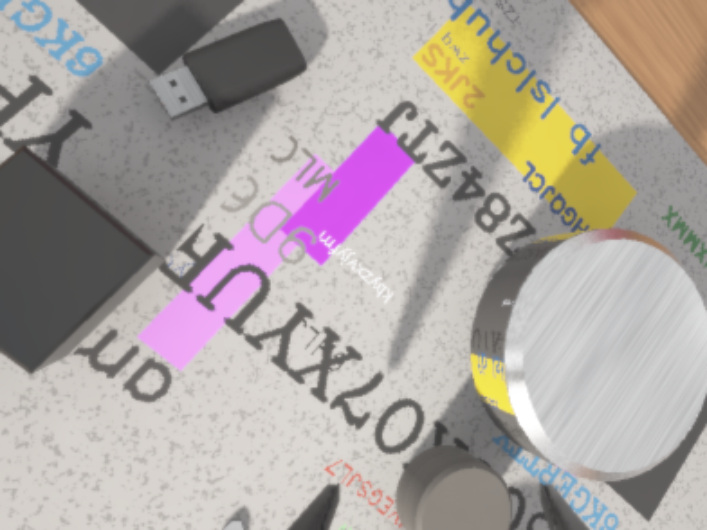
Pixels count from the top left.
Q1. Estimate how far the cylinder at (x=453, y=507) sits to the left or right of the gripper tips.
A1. right by 0.4 cm

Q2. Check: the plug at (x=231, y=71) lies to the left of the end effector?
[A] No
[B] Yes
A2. B

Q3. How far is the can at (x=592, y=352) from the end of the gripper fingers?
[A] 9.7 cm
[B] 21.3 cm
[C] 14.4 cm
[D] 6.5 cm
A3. D

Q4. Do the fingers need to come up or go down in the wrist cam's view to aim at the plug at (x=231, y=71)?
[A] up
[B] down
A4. A

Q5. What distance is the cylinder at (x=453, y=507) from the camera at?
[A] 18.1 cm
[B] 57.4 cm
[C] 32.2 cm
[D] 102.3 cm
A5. A

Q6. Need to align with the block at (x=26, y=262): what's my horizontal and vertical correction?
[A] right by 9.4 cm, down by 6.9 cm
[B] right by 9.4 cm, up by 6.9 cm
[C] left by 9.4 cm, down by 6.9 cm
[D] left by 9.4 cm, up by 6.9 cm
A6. D

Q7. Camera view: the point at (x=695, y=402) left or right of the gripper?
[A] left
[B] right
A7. B

